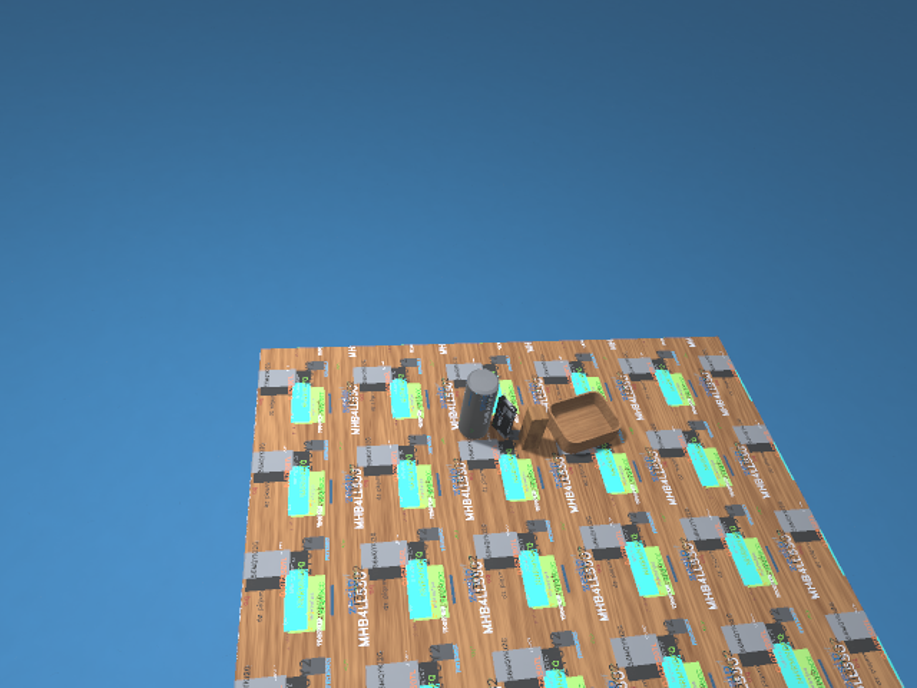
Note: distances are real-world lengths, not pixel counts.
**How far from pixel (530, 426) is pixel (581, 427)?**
13.9 cm.

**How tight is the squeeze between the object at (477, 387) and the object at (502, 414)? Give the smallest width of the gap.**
0.7 cm.

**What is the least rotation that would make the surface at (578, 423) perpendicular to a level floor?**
90°.

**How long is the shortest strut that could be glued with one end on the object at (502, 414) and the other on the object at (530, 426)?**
1.6 cm.

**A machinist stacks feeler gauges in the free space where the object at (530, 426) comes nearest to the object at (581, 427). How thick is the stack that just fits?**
3.1 cm.

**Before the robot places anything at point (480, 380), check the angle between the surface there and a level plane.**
1°.

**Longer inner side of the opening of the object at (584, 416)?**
10.6 cm.

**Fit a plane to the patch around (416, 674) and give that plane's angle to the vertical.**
90°.

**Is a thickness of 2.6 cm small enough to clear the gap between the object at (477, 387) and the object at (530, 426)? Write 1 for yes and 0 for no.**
1

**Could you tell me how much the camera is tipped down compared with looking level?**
48°.

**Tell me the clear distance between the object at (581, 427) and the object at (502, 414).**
7.5 cm.

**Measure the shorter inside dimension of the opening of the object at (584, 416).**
8.4 cm.

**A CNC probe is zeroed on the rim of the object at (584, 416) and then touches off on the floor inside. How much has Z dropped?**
3.1 cm.

